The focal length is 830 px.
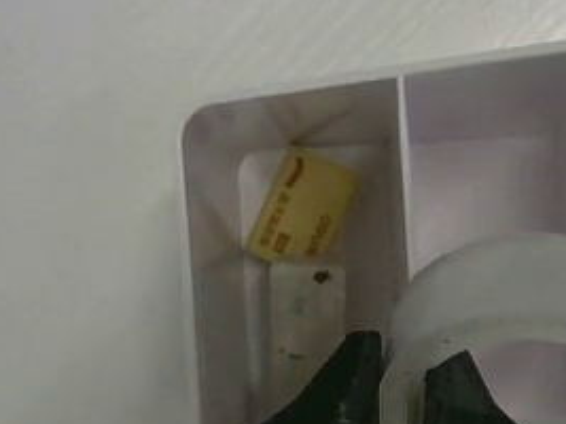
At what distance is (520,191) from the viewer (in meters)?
0.237

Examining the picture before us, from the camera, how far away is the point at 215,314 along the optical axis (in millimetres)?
194

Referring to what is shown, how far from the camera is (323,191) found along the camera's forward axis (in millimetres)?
229

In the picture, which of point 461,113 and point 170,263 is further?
point 170,263

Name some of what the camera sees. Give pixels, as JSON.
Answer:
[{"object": "clear tape roll", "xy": [541, 331]}]

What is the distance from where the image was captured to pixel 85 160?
25.2cm

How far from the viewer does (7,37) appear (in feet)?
0.840

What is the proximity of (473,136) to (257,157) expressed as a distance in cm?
6.2

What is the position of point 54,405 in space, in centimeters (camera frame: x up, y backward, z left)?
(-5.6, -25.0, 6.4)

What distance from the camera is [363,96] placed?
16.9cm

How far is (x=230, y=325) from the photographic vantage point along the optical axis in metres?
0.207

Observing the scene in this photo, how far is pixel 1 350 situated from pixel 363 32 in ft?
0.455

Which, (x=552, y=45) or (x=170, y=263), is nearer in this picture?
(x=552, y=45)

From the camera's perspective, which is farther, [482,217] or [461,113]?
[482,217]

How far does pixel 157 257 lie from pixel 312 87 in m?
0.101

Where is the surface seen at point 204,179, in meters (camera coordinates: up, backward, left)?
(0.007, -0.199, 0.017)

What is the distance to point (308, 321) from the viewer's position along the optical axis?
0.221m
